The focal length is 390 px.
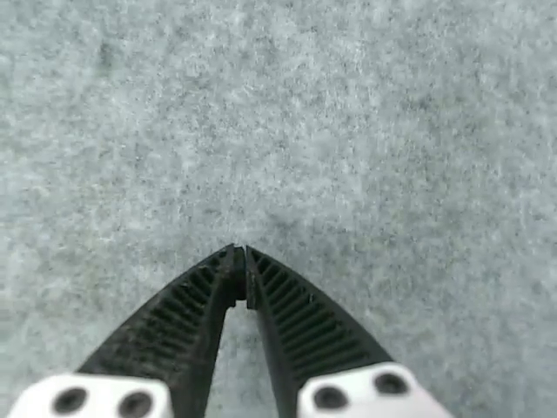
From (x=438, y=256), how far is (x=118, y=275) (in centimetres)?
11.5

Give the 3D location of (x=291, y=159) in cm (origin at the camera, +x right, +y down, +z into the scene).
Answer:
(0.7, -1.6, 14.7)

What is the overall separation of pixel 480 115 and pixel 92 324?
162 millimetres

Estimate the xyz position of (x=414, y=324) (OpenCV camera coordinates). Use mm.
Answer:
(51, 44, 144)

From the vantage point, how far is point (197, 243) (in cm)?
14.1

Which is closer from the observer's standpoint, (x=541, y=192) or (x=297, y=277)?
(x=297, y=277)

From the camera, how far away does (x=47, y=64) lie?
144 millimetres

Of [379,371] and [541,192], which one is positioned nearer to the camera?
[379,371]

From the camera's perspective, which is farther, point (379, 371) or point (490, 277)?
point (490, 277)

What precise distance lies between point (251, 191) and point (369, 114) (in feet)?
0.18

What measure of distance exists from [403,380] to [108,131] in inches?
4.84

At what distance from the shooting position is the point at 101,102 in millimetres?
144

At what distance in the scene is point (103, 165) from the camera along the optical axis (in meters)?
0.14

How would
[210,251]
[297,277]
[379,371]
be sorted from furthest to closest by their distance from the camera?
1. [210,251]
2. [297,277]
3. [379,371]

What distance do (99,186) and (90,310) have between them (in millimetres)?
43

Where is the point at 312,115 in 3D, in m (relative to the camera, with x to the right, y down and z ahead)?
(0.015, -0.033, 0.150)

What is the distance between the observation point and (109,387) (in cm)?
7.5

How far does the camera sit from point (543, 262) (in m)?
0.15

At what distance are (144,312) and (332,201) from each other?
0.255ft

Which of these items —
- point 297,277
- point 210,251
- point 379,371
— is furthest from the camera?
point 210,251

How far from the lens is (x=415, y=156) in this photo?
0.15m

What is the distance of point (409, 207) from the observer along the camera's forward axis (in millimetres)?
149

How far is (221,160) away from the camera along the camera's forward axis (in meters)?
0.14
